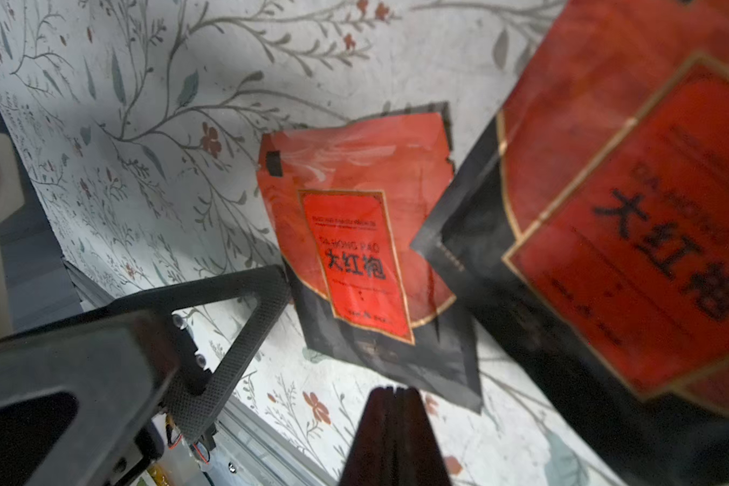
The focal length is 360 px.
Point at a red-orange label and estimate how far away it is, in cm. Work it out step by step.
Pixel: (347, 218)
Endpoints: (340, 192), (370, 329)
Size in pixels = sqrt((370 - 340)^2 + (329 - 192)^2) = 140 px
Real size: about 4.9 cm
Depth = focal length * real size / size in pixels = 360 * 4.9 / 140 = 12.6 cm
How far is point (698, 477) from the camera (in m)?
0.078
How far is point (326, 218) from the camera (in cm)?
12.5
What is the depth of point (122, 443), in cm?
8.0
